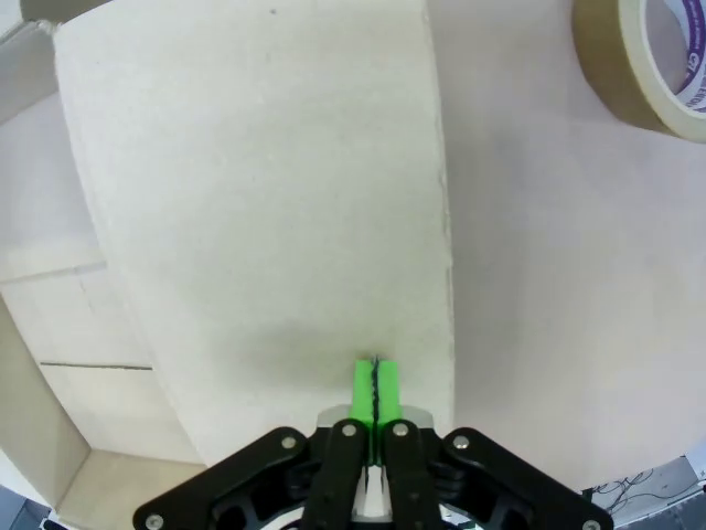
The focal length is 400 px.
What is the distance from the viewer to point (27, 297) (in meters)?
0.288

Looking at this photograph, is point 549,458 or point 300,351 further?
point 549,458

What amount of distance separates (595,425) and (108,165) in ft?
1.177

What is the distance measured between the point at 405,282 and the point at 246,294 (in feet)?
0.179

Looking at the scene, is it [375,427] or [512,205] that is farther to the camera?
[512,205]

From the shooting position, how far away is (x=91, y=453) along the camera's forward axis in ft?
1.200

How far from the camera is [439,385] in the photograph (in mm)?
149

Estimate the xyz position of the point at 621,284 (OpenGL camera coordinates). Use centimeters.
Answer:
(17.8, -0.5, -21.5)

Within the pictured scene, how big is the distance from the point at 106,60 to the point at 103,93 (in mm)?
11

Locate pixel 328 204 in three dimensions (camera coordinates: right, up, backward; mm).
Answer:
(-5, 22, -121)

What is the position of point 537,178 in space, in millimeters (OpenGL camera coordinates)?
(105, 53, -197)

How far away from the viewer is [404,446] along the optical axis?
0.094 m

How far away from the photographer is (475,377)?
0.846ft

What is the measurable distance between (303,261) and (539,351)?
0.191m

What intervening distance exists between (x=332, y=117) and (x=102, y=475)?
1.400 ft

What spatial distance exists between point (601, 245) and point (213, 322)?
21.6 cm

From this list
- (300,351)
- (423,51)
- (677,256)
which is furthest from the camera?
(677,256)

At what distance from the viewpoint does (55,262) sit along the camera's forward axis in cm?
26.4

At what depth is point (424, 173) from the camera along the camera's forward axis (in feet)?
0.376

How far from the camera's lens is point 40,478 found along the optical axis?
0.282 meters

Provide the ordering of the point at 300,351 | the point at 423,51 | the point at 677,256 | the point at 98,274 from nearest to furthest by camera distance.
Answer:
the point at 423,51 → the point at 300,351 → the point at 677,256 → the point at 98,274

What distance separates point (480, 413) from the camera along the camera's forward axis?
0.272 metres

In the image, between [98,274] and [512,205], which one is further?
[98,274]
